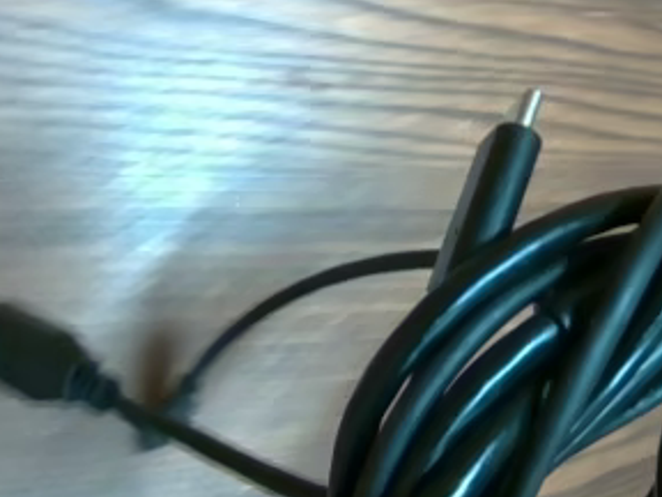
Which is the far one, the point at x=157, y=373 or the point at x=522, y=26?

the point at x=522, y=26

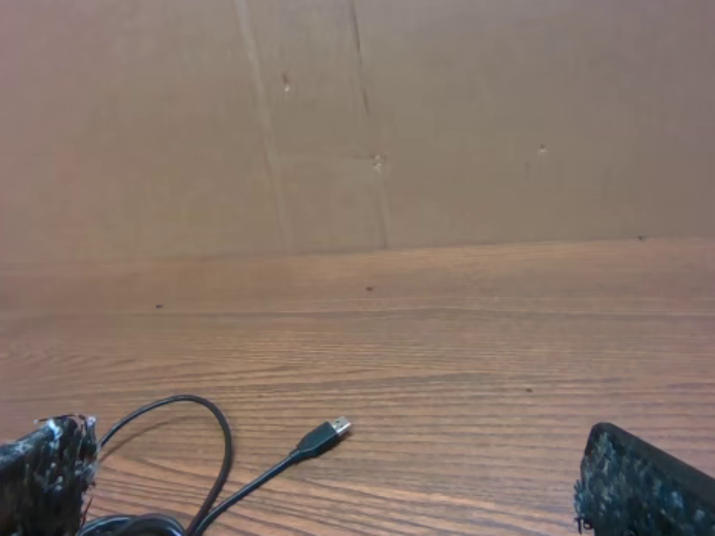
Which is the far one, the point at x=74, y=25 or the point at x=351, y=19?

the point at x=74, y=25

